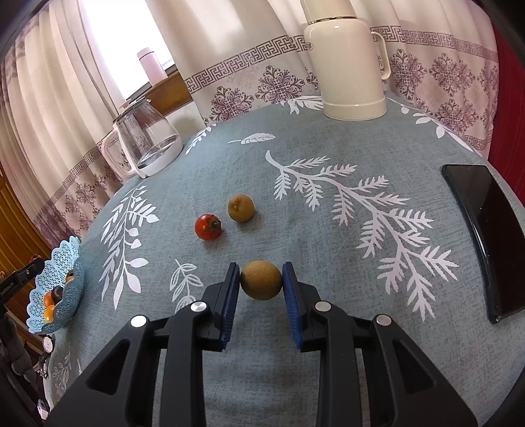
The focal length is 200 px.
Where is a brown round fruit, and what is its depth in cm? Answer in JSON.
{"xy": [261, 279], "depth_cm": 11.3}
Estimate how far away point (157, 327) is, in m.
0.069
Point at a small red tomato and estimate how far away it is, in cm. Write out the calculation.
Pixel: (207, 226)
Edge pixels: (194, 227), (221, 227)
Size in the image = 221 - 194 = 27 px
True size ≈ 2.8 cm
Distance = focal length * true size / size in the image = 200 * 2.8 / 27 = 20.7 cm
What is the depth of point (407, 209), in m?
0.140
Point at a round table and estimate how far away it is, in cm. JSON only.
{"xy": [328, 203], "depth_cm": 17.5}
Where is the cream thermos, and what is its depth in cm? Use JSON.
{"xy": [347, 62], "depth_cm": 22.0}
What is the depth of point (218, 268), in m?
0.172
